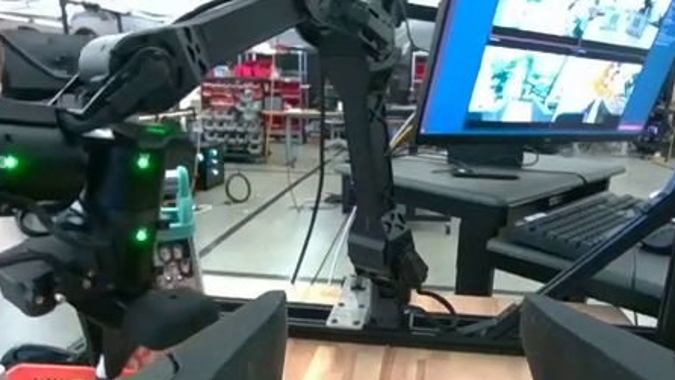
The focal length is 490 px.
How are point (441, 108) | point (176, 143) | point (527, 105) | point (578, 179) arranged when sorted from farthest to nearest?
point (578, 179)
point (527, 105)
point (441, 108)
point (176, 143)

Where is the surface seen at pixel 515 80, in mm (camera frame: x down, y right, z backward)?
(-210, 345, -949)

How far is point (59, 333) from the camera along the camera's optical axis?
8.122 ft

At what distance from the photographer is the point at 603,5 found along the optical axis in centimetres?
95.9

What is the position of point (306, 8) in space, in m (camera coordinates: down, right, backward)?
(-0.171, -0.028, -0.478)

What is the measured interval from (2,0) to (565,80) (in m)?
5.299

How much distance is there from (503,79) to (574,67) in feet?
0.640

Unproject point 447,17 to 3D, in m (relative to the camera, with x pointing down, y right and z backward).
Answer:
(-0.280, 0.180, -0.814)

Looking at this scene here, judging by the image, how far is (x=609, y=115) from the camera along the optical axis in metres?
1.141

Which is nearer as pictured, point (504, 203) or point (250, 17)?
point (250, 17)

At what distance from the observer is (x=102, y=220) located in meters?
0.371

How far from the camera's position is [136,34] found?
1.193 feet

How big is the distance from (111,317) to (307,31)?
339 millimetres

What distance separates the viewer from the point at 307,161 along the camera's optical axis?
591.4 centimetres

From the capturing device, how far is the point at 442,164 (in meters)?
1.202

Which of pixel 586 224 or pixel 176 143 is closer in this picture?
pixel 176 143

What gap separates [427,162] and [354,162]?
2.187 ft

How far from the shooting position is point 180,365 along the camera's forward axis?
7.1 centimetres

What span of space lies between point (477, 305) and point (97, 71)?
23.81 inches

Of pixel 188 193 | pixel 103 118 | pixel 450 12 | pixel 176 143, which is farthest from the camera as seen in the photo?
pixel 450 12

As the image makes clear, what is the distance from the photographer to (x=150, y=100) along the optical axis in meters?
0.358

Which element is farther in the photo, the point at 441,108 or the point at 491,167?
the point at 491,167

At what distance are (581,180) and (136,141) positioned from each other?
987 millimetres
